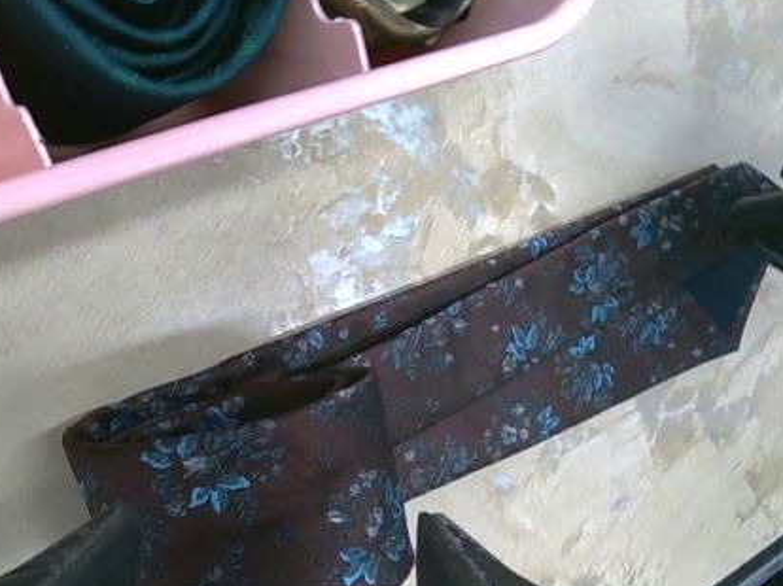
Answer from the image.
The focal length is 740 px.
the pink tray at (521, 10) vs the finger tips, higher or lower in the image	higher
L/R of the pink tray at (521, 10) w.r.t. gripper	right
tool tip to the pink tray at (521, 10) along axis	8.1 centimeters
